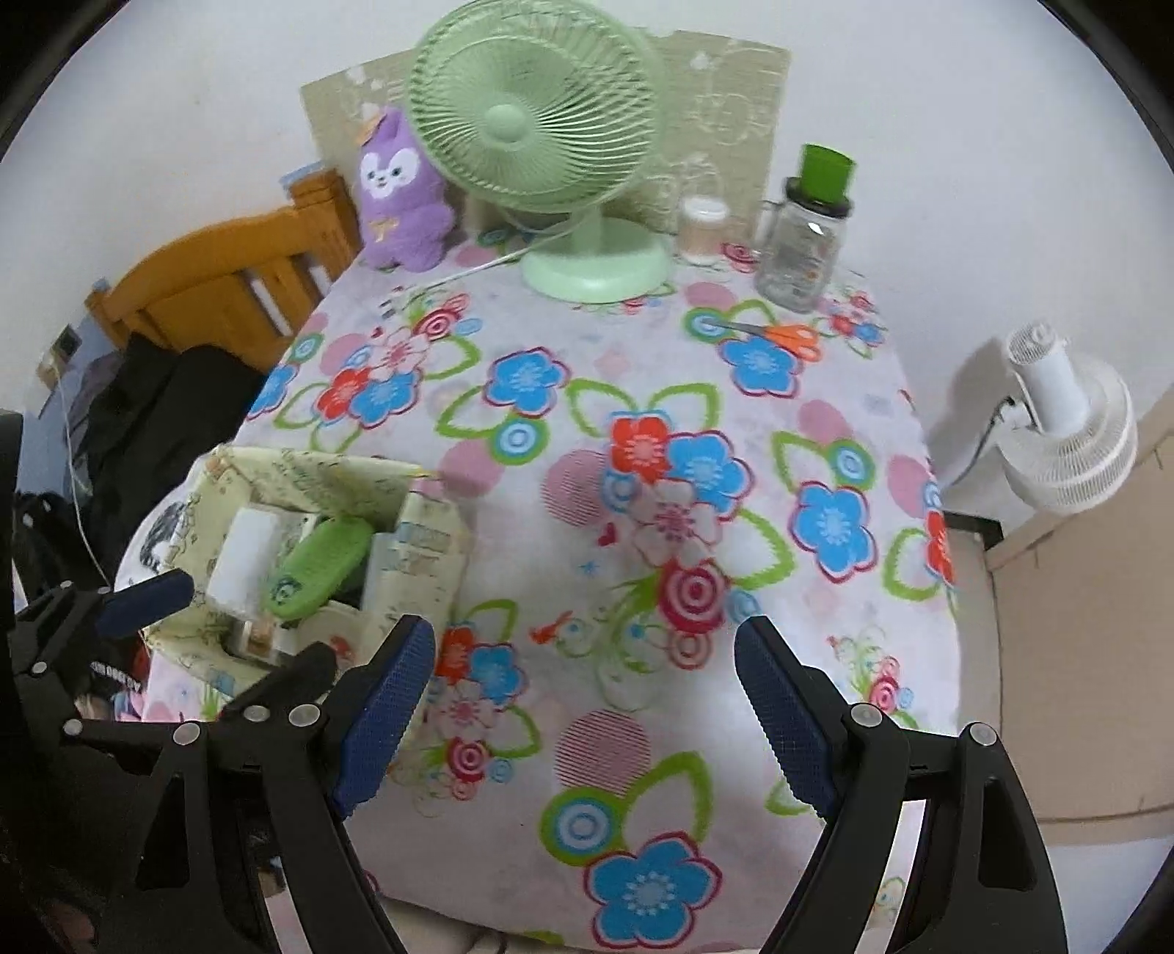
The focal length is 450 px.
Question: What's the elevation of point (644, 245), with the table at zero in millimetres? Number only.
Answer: 22

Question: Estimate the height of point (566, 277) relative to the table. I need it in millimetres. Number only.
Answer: 17

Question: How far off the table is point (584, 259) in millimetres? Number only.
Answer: 22

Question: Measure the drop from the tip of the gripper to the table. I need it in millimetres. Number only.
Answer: 164

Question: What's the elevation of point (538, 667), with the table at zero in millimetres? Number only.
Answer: 0

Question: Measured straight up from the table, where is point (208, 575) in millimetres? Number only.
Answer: 59

